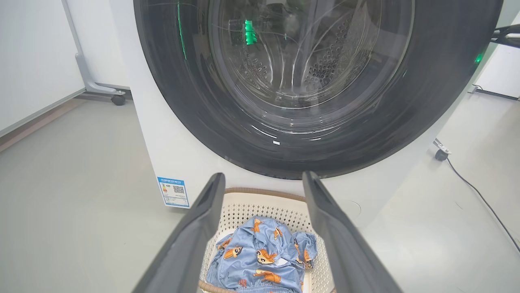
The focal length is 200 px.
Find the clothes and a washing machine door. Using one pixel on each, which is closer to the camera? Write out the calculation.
Clothes: at (264, 261), depth ≈ 39.1 cm
Washing machine door: at (195, 101), depth ≈ 34.1 cm
Compare the depths: 34.1 < 39.1
Closer: washing machine door
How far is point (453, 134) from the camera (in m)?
1.278
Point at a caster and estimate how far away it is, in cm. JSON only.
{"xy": [440, 153], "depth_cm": 98.3}
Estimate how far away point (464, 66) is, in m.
0.261
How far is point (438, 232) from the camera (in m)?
0.632
